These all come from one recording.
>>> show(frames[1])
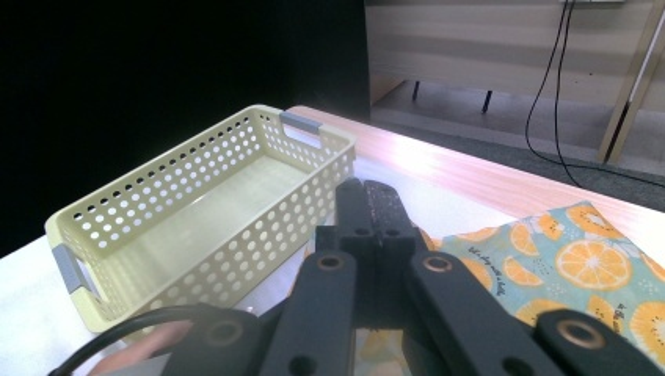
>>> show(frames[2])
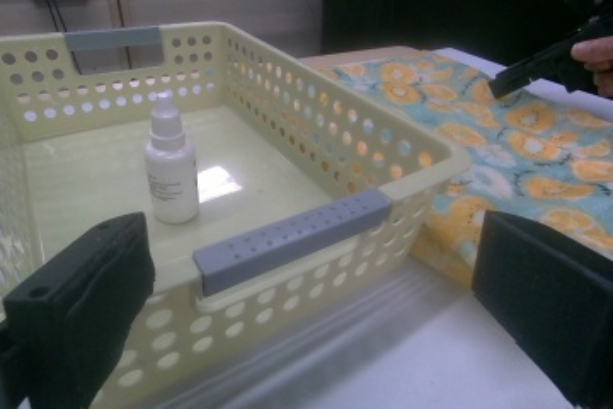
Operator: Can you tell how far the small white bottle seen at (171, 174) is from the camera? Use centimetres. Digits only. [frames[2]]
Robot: 22.4
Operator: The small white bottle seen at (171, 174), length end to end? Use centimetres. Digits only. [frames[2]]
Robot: 8.3
